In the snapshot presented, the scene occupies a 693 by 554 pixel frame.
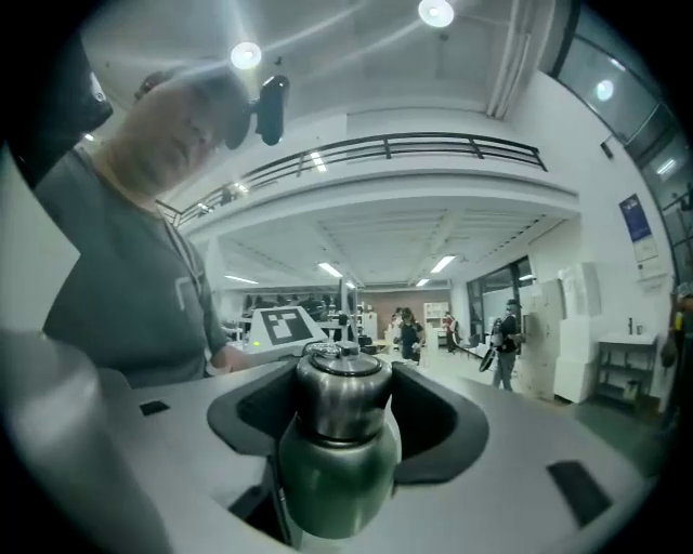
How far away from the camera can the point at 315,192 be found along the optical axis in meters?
1.76

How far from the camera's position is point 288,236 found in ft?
9.32

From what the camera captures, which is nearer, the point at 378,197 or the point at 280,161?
the point at 378,197

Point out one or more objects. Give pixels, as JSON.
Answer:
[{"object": "steel lid", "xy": [341, 395]}]

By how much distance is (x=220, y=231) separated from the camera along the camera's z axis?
2234 mm

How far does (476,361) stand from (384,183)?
5.01m

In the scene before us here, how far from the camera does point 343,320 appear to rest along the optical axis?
1.49m

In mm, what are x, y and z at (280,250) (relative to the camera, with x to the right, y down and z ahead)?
(-1484, -739, 3533)

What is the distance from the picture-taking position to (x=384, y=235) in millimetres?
2791

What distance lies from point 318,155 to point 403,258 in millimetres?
2892

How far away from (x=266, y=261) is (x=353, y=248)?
235.0cm

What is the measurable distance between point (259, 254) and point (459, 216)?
13.521ft

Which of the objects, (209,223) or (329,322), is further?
(209,223)

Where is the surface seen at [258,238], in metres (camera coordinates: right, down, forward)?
(-1.726, -0.872, 2.928)

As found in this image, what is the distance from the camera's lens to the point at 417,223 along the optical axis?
2.36 metres

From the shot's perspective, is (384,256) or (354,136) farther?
(384,256)

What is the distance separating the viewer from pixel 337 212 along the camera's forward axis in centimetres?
179.4

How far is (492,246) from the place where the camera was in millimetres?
2908
